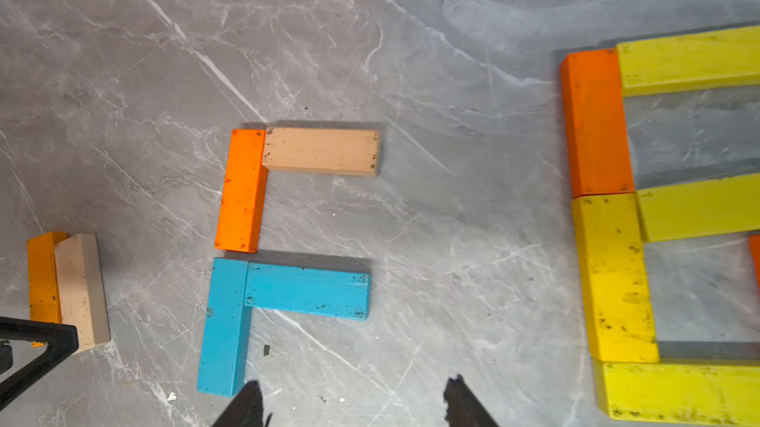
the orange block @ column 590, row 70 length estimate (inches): 3
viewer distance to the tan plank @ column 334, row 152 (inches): 9
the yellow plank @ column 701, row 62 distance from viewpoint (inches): 8
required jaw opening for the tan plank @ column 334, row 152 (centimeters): 3
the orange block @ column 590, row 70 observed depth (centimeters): 21
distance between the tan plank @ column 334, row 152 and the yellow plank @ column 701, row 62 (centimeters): 23
